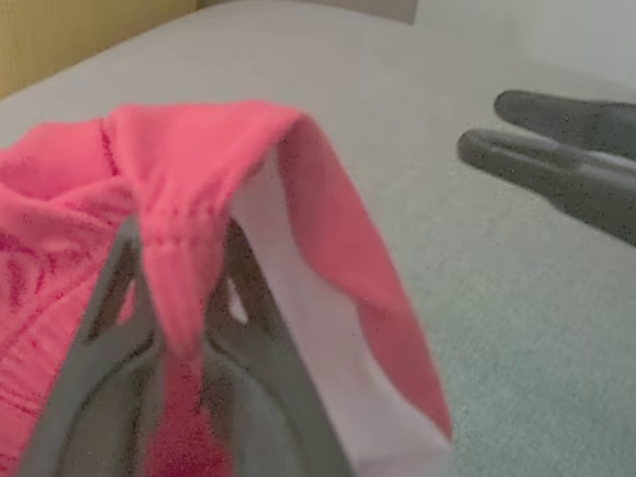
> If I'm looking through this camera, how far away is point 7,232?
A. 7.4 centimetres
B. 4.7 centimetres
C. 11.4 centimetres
C
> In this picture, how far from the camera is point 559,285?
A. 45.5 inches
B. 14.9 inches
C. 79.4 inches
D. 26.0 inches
B
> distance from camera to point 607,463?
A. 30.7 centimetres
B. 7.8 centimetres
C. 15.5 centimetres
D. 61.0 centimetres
A
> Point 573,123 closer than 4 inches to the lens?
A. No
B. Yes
A
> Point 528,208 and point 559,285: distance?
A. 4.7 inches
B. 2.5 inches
B
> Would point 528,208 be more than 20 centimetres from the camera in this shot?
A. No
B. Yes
B
